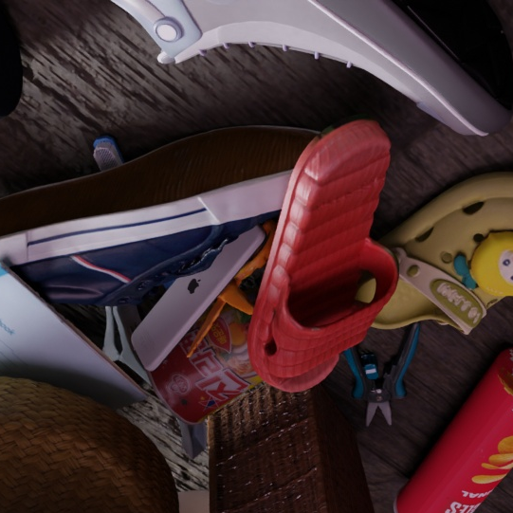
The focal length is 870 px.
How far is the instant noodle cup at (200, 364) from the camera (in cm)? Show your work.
Opposite edges: (152, 379), (249, 316)
Actual size parallel to the image plane ≈ 9.7 cm
Apparent size = √((249 - 152)² + (379 - 316)²) = 116 px
Distance from the camera = focal length × actual size / apparent size = 870 × 9.7 / 116 = 72.8 cm
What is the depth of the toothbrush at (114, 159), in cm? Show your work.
Opposite edges: (98, 137), (170, 281)
Actual size parallel to the image plane ≈ 12.8 cm
Apparent size = √((170 - 98)² + (281 - 137)²) = 161 px
Distance from the camera = focal length × actual size / apparent size = 870 × 12.8 / 161 = 69.2 cm
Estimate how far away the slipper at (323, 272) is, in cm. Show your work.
Opposite edges: (368, 120), (295, 392)
Actual size parallel to the image plane ≈ 19.5 cm
Apparent size = √((368 - 295)² + (392 - 120)²) = 282 px
Distance from the camera = focal length × actual size / apparent size = 870 × 19.5 / 282 = 60.2 cm
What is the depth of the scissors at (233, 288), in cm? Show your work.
Opposite edges: (274, 219), (188, 357)
Actual size parallel to the image plane ≈ 12.7 cm
Apparent size = √((274 - 188)² + (357 - 219)²) = 163 px
Distance from the camera = focal length × actual size / apparent size = 870 × 12.7 / 163 = 67.8 cm
